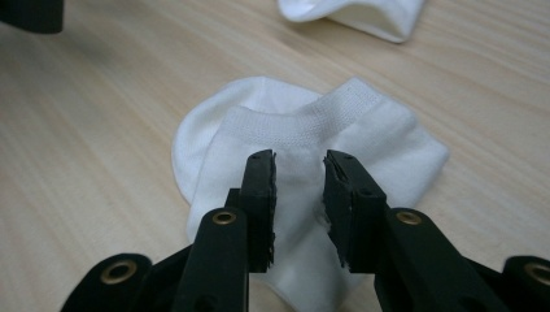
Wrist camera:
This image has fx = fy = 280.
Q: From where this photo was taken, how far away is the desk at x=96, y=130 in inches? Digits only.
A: 6
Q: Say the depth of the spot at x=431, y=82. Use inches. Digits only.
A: 5
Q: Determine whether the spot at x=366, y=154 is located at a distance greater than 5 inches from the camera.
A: no
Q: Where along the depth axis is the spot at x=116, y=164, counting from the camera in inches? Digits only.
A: 5
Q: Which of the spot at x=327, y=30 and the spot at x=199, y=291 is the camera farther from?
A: spot at x=327, y=30
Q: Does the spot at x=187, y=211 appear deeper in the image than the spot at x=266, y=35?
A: no
